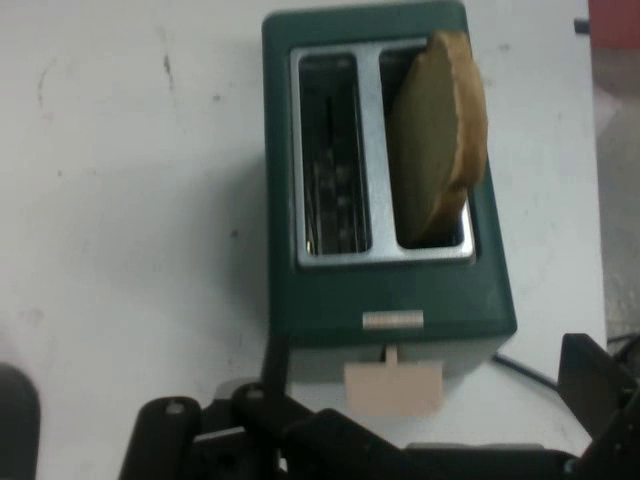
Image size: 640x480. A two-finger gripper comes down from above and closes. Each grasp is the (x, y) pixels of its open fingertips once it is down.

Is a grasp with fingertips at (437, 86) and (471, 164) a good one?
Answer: No

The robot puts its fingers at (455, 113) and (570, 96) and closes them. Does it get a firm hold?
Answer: No

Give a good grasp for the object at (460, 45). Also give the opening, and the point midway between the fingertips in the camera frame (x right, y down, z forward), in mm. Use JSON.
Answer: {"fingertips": [[413, 122], [493, 116]], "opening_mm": 41, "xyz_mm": [69, -63, 317]}

